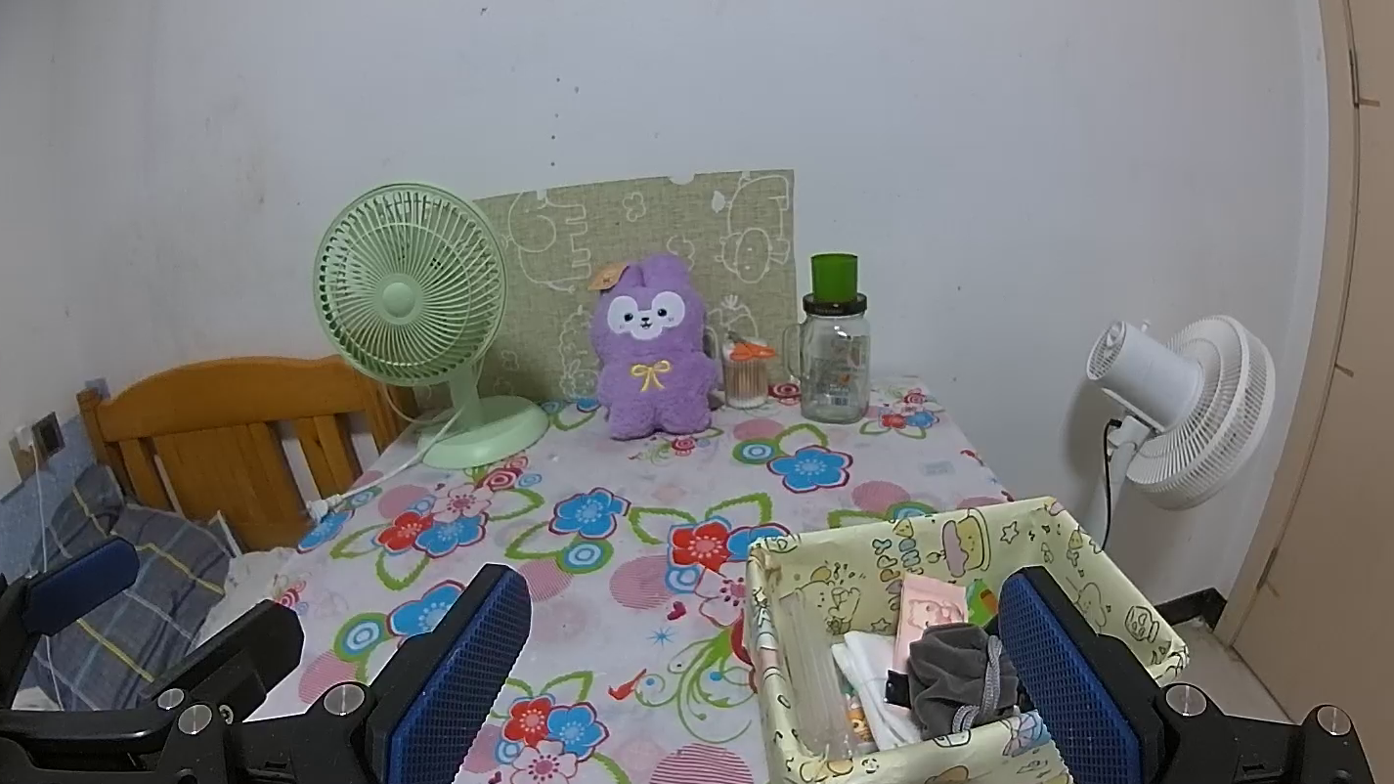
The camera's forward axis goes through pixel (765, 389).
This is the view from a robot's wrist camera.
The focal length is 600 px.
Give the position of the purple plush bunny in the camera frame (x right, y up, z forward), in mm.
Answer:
(-121, 62, 660)
